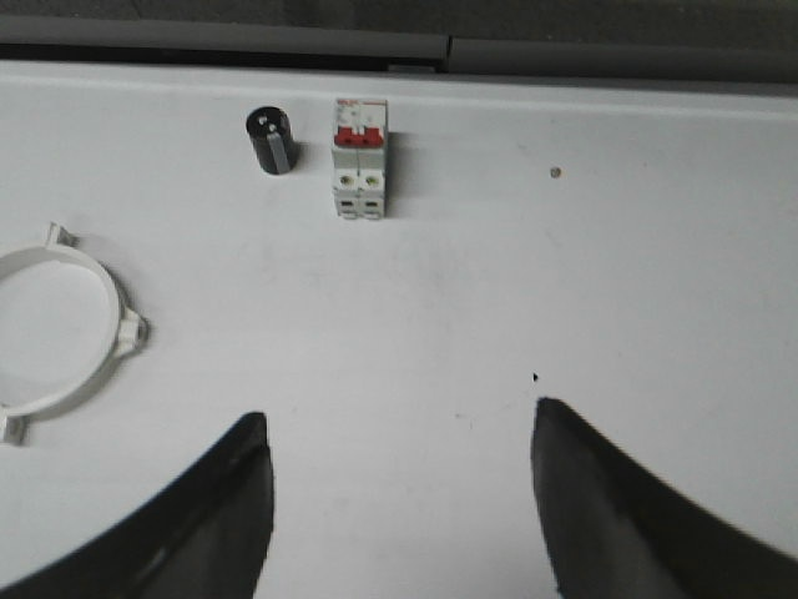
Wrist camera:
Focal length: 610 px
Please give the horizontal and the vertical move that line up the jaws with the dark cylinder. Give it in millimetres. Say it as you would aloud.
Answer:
Left by ninety-five millimetres / up by twenty-five millimetres
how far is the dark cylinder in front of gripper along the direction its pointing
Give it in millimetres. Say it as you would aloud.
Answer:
Three hundred forty-four millimetres
